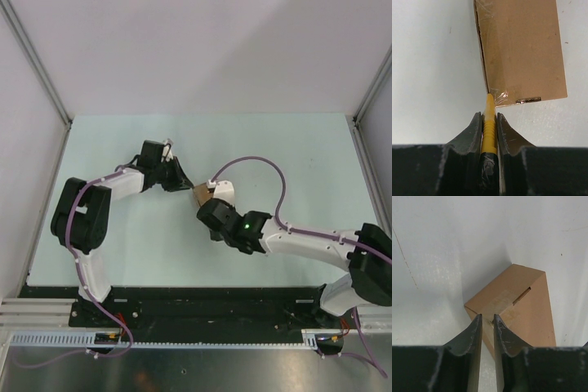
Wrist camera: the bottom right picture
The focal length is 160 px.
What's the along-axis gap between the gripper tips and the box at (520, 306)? ~1.9 centimetres.
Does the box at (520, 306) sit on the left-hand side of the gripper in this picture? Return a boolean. False
